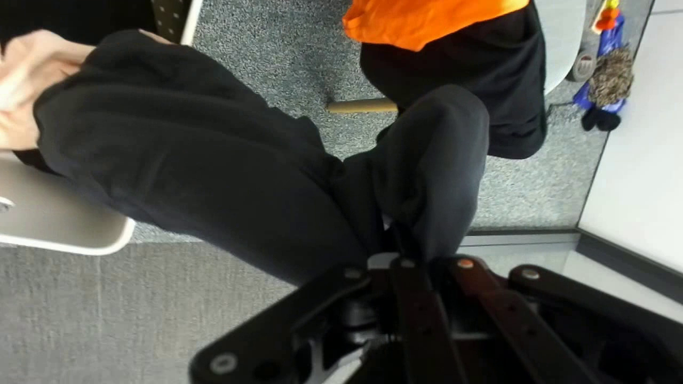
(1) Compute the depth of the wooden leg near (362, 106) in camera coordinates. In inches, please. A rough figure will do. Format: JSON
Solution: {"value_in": 44}
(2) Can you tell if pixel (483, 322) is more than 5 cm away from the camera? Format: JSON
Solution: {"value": true}
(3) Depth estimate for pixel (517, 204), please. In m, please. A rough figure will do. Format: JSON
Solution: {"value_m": 1.68}
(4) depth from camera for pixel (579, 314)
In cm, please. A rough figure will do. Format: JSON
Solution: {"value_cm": 11}
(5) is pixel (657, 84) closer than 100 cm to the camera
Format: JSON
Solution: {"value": false}
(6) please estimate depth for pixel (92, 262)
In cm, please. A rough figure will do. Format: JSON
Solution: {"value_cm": 112}
